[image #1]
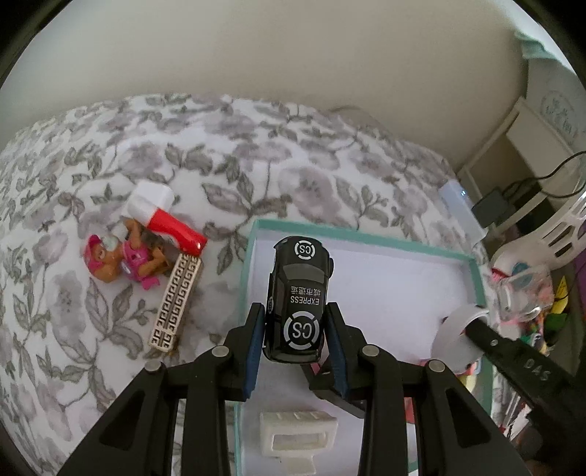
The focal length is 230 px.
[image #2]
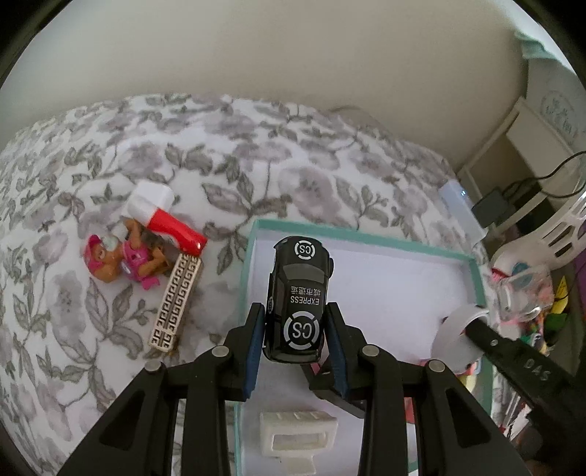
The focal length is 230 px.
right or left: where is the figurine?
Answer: left
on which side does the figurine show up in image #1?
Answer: left
